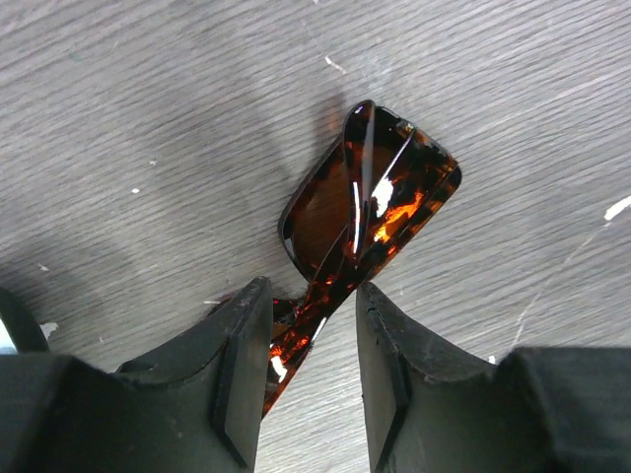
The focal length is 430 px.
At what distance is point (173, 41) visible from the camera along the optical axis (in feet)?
0.415

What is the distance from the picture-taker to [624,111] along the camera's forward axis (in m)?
0.150

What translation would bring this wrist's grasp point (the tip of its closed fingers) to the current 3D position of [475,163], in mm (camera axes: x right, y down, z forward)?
(58, -45, 2)

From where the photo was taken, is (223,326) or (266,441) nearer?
(223,326)

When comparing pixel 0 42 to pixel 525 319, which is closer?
pixel 0 42

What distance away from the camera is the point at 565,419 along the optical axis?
0.031 meters

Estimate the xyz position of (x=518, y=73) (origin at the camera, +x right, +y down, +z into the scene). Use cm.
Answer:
(6.8, -5.4, 14.1)

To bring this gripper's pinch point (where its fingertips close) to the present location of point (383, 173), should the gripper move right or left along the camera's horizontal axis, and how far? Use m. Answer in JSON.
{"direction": "right", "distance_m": 0.021}

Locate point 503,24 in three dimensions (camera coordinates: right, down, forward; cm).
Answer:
(6.0, -6.8, 13.4)

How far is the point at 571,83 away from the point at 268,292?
0.409 ft

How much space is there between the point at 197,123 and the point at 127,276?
0.202 ft

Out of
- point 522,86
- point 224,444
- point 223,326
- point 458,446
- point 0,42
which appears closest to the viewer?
point 458,446

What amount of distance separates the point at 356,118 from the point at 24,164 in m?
0.106

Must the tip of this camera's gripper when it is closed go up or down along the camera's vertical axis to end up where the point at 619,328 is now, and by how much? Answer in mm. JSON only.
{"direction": "down", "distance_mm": 23}

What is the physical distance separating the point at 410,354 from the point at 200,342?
4.3 centimetres

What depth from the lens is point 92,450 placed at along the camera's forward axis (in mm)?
38

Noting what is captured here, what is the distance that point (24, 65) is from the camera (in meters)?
0.125

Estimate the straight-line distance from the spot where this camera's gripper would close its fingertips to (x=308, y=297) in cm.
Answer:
0.4

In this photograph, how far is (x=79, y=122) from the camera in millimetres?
132

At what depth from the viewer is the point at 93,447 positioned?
0.125ft

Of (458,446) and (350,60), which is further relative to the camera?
(350,60)

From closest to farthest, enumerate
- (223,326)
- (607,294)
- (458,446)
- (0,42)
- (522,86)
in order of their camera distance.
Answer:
(458,446) → (223,326) → (0,42) → (522,86) → (607,294)

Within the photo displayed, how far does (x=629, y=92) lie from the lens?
147 millimetres

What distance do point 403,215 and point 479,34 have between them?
0.063 m

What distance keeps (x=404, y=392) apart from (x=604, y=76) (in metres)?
0.142

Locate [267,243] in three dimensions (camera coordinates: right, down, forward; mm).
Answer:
(-17, 3, 155)

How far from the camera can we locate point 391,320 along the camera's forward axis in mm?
104
